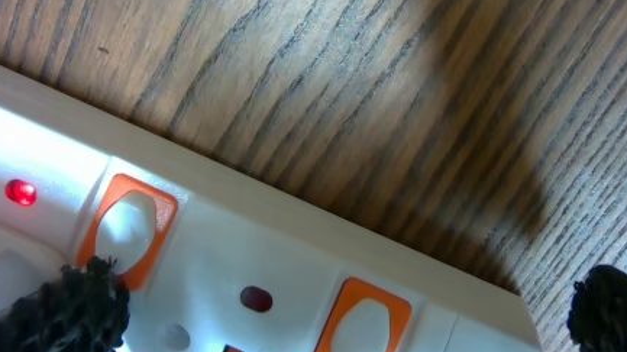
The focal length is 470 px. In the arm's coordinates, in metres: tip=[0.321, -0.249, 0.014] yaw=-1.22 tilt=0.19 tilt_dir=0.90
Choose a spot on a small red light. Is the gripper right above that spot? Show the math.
Small red light: at (19, 189)
Where the gripper would land: (358, 277)
Offset right in the image ≈ -0.071 m
Offset up in the image ≈ 0.018 m
Image right, in the arm's axes = (cos(yaw), sin(yaw)) = (cos(-1.22), sin(-1.22)) = (0.344, -0.939)
Image up, in the arm's axes = (-sin(yaw), cos(yaw)) = (0.939, 0.344)
Move = offset right × image right + offset up × image up = -0.071 × (0.344, -0.939) + 0.018 × (0.939, 0.344) = (-0.008, 0.073) m
New position = tip + move = (0.321, -0.249) + (-0.008, 0.073) = (0.313, -0.176) m
Length of the move = √((-0.008)² + 0.073²) = 0.073 m
Lined up (within 0.02 m)? 0.073 ≥ 0.02, so no
